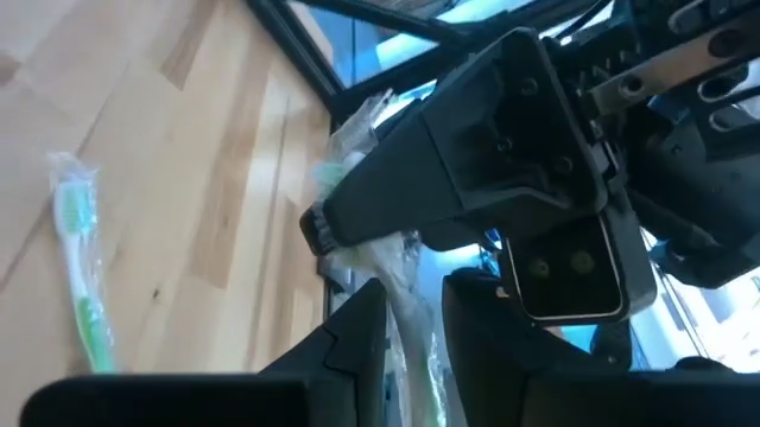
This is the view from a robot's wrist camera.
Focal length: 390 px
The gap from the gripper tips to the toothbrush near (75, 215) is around 8.7 in.
